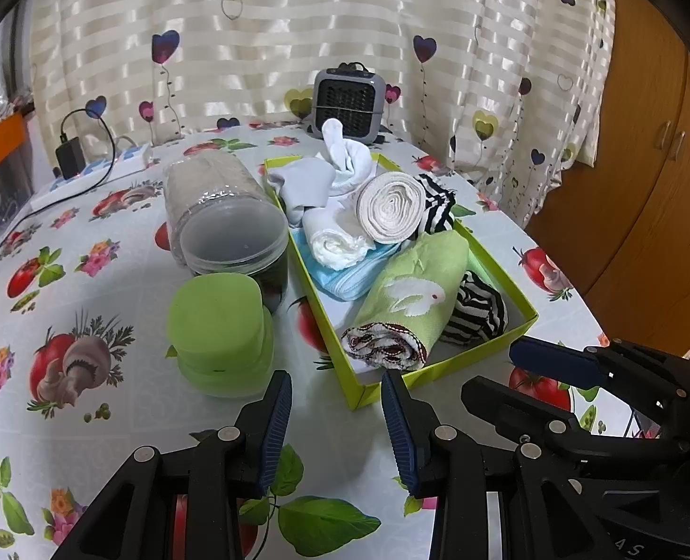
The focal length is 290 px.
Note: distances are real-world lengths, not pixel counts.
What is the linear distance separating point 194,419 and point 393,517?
127mm

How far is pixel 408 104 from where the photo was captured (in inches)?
22.77

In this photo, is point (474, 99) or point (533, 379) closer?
point (533, 379)

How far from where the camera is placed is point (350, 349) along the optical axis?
0.173 m

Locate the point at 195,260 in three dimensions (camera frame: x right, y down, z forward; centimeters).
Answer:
(-8.4, -1.2, 14.8)

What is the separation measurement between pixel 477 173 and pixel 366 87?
1.494 feet

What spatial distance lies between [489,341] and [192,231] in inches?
7.81

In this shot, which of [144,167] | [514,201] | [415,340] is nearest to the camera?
[415,340]

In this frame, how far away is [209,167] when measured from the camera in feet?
0.708

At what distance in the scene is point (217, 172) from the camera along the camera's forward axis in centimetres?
20.9

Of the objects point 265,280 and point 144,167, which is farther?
point 144,167

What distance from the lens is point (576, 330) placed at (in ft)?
0.733

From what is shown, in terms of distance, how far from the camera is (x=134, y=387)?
145mm

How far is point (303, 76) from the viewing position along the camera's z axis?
18.65 inches

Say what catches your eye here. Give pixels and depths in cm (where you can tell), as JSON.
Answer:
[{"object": "clear jar", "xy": [234, 242]}, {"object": "green jar", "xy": [222, 337], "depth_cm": 11.8}, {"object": "grey heater", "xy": [348, 104], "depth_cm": 41.8}, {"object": "curtain", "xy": [288, 39]}]

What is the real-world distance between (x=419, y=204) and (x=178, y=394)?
0.194 m

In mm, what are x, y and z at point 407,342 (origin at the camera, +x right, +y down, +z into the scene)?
(31, 30, 137)

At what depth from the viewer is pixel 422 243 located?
203mm
